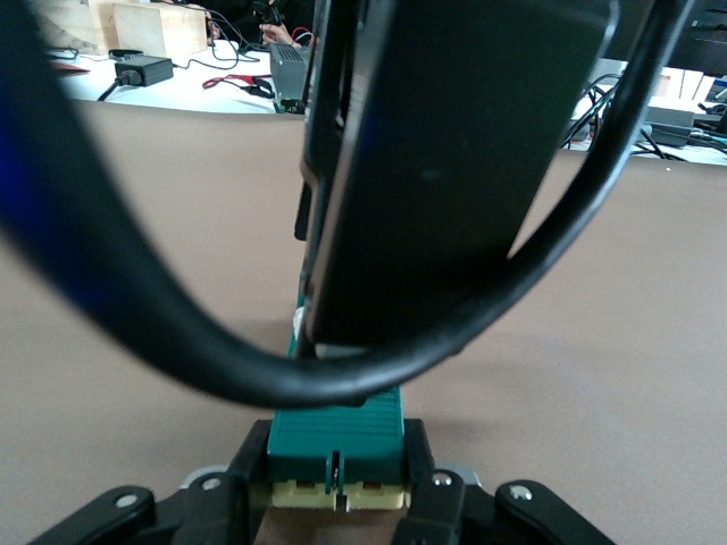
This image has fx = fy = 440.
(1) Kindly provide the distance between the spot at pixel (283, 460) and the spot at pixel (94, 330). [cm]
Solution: Roughly 13.4 centimeters.
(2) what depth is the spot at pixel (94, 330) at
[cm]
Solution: Roughly 20.8 centimeters.
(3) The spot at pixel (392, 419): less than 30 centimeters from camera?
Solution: Yes.
